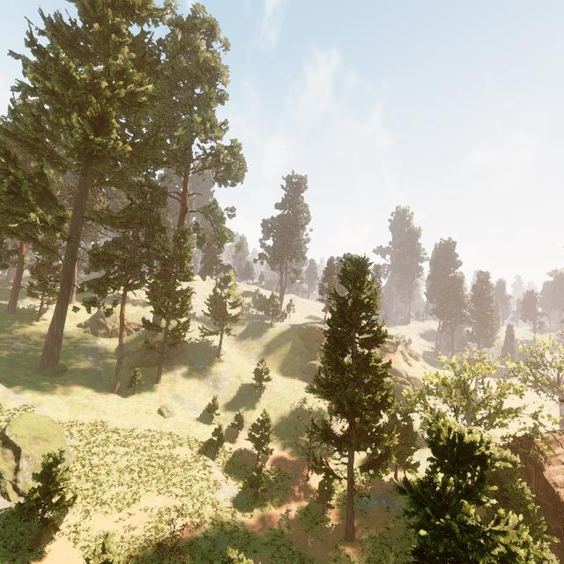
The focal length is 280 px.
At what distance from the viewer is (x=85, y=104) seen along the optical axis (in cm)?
3509

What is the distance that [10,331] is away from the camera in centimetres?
4247

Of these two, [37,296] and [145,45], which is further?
[37,296]

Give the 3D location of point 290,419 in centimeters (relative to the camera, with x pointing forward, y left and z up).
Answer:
(4094, -122, -2002)

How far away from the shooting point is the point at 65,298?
38.4m

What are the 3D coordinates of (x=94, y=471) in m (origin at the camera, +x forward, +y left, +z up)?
(25.53, 16.95, -17.11)

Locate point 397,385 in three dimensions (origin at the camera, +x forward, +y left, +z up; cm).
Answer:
(5144, -2098, -1889)

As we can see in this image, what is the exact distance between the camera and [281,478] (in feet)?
101

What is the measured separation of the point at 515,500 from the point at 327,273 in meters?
50.0

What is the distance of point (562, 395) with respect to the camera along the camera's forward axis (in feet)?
125

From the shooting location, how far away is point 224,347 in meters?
59.2

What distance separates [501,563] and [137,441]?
3186 centimetres

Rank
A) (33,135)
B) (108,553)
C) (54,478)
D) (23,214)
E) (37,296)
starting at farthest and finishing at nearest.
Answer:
1. (37,296)
2. (33,135)
3. (23,214)
4. (54,478)
5. (108,553)

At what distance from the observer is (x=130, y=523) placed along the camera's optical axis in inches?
869

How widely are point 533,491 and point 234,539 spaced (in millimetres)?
25978

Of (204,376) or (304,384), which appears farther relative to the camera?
(304,384)

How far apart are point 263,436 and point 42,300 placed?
44.1 m

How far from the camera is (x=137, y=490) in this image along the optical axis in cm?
2491

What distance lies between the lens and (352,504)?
24.2 m

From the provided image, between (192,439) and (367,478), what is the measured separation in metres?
20.4

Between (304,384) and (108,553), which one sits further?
(304,384)

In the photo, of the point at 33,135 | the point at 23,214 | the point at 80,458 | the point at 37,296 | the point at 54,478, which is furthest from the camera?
the point at 37,296

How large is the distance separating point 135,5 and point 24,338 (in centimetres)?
5071
